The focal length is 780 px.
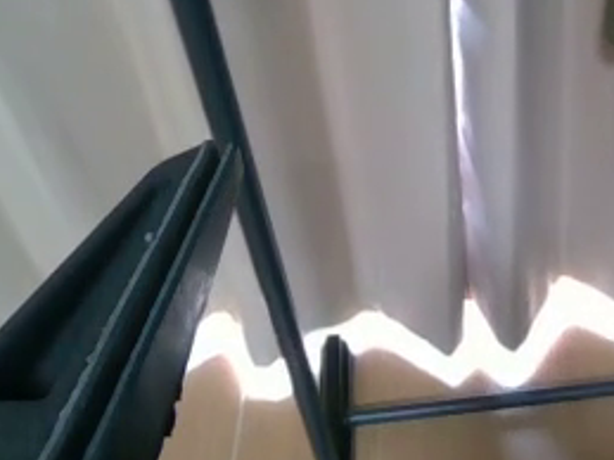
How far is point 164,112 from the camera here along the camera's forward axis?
0.767 m

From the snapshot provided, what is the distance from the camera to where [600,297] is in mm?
923

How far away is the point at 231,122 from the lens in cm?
49.8

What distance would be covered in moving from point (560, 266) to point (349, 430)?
32.0 cm

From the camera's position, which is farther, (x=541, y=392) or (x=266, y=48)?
(x=541, y=392)

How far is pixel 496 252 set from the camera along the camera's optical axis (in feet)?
2.678

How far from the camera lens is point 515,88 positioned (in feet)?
2.142

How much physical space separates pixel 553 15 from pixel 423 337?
473 millimetres

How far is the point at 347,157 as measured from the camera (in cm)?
81.1

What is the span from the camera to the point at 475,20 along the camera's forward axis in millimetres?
612

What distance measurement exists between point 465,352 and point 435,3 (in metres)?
0.489

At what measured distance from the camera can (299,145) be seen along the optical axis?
0.792 meters

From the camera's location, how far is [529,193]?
0.770 m

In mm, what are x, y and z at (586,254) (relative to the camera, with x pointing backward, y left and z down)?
(-874, -330, 29)

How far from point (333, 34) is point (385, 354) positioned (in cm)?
45.6

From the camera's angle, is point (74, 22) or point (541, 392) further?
point (541, 392)

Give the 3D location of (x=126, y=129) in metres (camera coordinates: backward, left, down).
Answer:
(-0.790, 0.173, -0.101)

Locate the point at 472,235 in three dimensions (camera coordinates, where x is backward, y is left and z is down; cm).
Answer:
(-81.8, -17.8, 0.5)

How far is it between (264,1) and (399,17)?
0.389ft

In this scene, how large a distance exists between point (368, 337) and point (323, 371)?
0.076 m

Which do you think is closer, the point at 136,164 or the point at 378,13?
the point at 378,13
